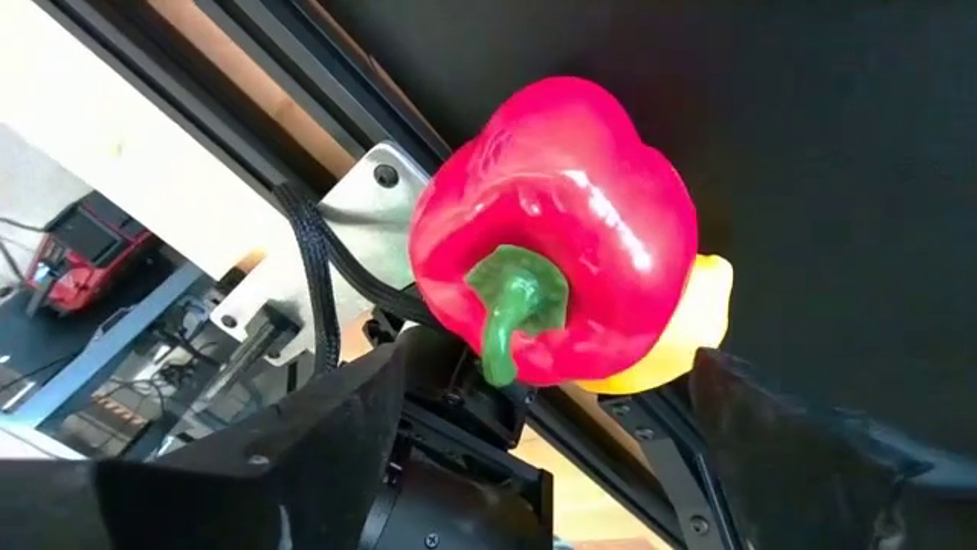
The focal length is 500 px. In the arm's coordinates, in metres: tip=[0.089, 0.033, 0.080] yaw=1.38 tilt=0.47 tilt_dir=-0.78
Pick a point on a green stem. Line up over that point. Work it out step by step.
Green stem: at (512, 312)
Going straight down, the gripper lands at: (594, 162)
Offset right in the image ≈ -0.009 m
Offset up in the image ≈ 0.005 m (as if seen from straight overhead; perspective puts the point's pixel below the landing spot)
Image right, in the arm's axes = (cos(yaw), sin(yaw)) = (cos(1.38), sin(1.38)) = (0.190, 0.982)
Image up, in the arm's axes = (-sin(yaw), cos(yaw)) = (-0.982, 0.190)
Move = offset right × image right + offset up × image up = -0.009 × (0.190, 0.982) + 0.005 × (-0.982, 0.190) = (-0.007, -0.008) m
Goal = tip + move = (0.089, 0.033) + (-0.007, -0.008) = (0.082, 0.025) m
Distance to move = √((-0.007)² + (-0.008)²) = 0.011 m
Lined up already (within 0.02 m)? 0.011 < 0.02, so yes
